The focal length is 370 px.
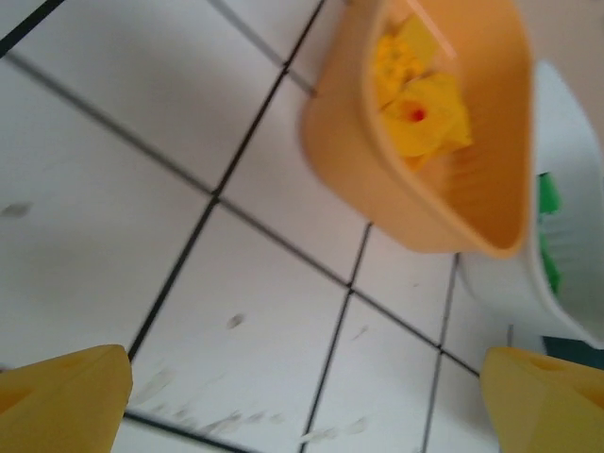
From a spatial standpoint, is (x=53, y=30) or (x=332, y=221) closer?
(x=53, y=30)

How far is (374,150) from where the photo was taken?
0.176 m

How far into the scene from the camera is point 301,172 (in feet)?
0.727

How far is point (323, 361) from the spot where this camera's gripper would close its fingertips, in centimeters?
12.0

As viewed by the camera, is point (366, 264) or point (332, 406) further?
point (366, 264)

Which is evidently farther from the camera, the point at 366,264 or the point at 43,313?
the point at 366,264

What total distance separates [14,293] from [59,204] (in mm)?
36

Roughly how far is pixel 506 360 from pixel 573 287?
1.145ft

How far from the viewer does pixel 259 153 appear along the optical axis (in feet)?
0.673

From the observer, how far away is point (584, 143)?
15.67 inches

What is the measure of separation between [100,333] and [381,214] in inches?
6.23

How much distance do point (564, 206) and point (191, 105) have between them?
400 mm

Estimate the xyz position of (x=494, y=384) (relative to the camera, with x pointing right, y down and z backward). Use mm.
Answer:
(46, 37, -89)

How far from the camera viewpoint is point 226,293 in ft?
0.586

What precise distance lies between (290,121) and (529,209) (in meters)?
0.173

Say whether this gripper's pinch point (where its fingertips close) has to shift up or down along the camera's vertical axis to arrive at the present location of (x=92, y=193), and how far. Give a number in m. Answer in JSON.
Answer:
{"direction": "up", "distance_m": 0.048}

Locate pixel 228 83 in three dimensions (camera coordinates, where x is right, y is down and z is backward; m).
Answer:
(-0.039, -0.079, -0.201)

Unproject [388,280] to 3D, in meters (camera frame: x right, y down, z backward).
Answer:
(0.059, 0.035, -0.251)

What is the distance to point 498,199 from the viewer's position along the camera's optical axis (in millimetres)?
265

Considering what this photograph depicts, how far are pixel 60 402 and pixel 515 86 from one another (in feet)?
1.195

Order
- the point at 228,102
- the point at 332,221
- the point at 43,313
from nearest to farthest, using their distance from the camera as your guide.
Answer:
the point at 43,313 < the point at 228,102 < the point at 332,221

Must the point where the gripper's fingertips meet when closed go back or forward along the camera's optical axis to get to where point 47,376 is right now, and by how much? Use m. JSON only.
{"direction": "back", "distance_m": 0.020}

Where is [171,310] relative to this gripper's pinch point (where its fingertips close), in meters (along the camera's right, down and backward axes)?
(-0.057, 0.001, -0.068)

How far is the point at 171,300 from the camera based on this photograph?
6.39 inches

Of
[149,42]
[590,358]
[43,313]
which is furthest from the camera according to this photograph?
[590,358]

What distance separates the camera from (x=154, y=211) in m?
0.165

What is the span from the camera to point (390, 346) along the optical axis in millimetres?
240
